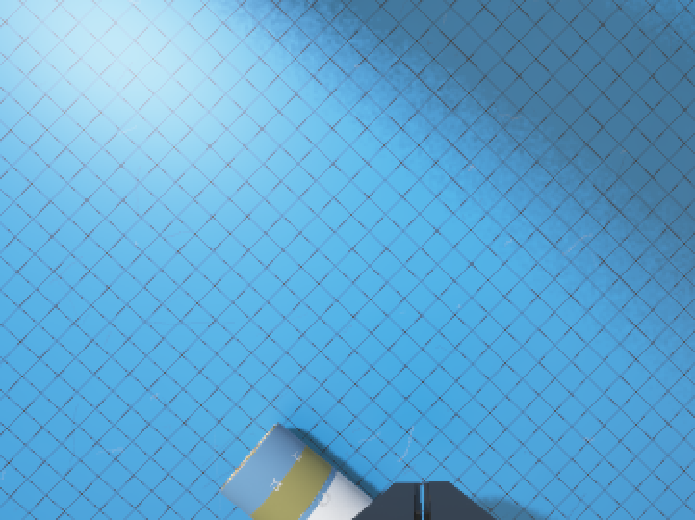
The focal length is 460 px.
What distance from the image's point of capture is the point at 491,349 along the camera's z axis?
159 millimetres

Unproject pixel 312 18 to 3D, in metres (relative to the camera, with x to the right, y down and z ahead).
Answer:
(-0.009, -0.083, 0.166)

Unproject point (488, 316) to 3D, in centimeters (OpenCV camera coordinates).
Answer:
(5.2, 2.0, 15.9)

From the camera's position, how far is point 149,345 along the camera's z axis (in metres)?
0.176

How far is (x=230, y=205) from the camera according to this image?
17.1 cm

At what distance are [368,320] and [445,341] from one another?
0.093ft

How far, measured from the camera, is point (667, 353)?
0.488ft

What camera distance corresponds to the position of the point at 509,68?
0.156 m

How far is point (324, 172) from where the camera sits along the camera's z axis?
16.6cm

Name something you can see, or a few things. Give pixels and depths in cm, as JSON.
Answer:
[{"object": "battery", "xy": [293, 492], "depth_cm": 14.5}]

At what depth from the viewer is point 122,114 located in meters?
0.176

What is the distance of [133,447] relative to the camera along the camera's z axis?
17.8 centimetres
